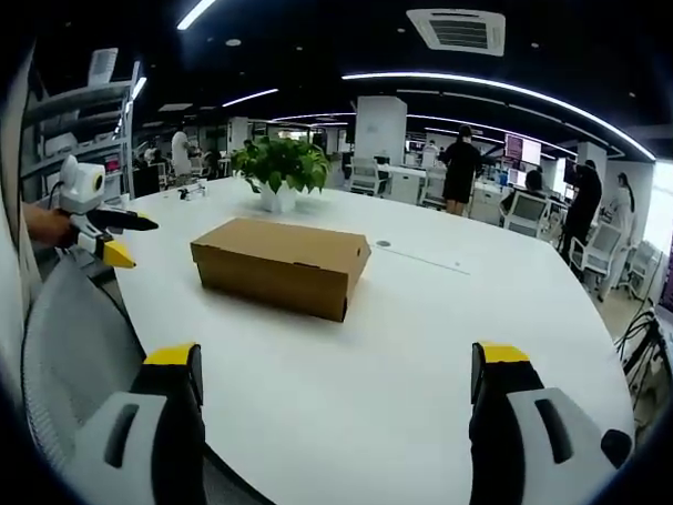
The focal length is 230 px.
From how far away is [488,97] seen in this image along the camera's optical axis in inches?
133.93

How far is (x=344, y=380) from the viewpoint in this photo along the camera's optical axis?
0.835 feet

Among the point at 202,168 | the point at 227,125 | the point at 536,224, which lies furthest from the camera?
the point at 227,125

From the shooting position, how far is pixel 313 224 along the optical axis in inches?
30.13

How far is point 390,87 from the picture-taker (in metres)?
4.317

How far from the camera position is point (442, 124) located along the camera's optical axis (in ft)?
16.617

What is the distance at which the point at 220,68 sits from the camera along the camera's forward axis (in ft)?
9.589

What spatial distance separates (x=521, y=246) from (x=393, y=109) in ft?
18.264

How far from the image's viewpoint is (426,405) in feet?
0.707

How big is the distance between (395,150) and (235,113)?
448.3cm

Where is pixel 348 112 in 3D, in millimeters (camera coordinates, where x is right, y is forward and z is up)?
(318, 5255, 3596)

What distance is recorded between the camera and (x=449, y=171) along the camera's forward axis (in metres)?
2.550

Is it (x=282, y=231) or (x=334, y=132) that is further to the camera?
(x=334, y=132)

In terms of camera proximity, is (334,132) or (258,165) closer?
(258,165)

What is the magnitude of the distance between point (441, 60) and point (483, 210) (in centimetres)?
248.4

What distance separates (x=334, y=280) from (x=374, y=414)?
7.29 inches

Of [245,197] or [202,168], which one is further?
[202,168]

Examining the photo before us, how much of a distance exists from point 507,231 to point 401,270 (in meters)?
0.740

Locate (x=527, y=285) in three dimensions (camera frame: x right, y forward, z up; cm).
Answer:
(49.1, 45.0, -9.1)

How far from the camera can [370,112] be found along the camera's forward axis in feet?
16.748

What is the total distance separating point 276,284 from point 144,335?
24.5 cm

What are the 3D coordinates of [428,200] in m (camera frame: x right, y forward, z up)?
(1.292, 3.045, 0.724)

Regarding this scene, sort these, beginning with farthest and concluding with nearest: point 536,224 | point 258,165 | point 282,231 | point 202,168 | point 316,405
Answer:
point 202,168 > point 536,224 > point 258,165 > point 282,231 > point 316,405
